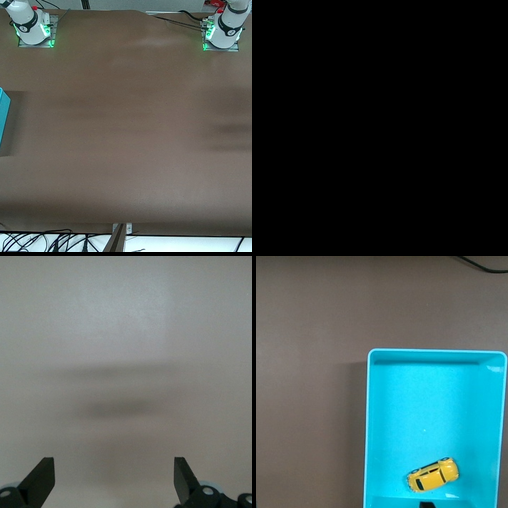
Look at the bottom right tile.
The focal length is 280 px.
the car at (434, 475) distance from viewpoint	22.2 in
the bin at (436, 358) distance from viewpoint	21.6 in
the car at (434, 475) width estimate	1.9 in
real length of the car at (434, 475)	4.2 in
3D dist the car at (434, 475) to the bin at (436, 358)	9.3 in
